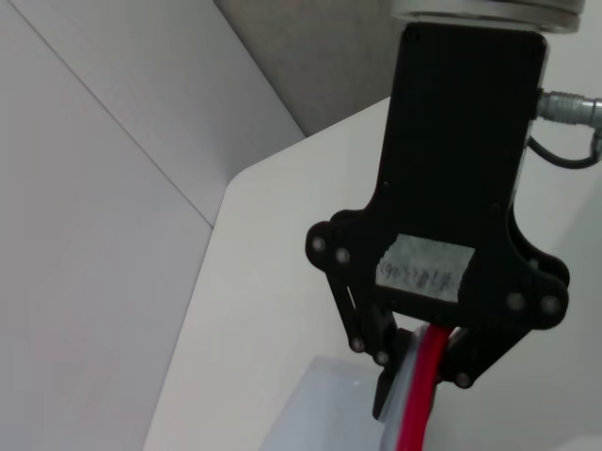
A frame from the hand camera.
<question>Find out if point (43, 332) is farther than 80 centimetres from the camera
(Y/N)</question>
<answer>N</answer>
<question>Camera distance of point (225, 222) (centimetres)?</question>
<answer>The camera is 50.6 centimetres from point (225, 222).</answer>
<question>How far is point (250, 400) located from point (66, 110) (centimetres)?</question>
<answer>It comes to 22.8 centimetres.</answer>
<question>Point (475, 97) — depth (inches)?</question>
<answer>4.7 inches, roughly.</answer>
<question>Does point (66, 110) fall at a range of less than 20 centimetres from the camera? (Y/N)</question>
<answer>N</answer>
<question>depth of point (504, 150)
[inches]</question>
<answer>Estimated at 4.7 inches.</answer>
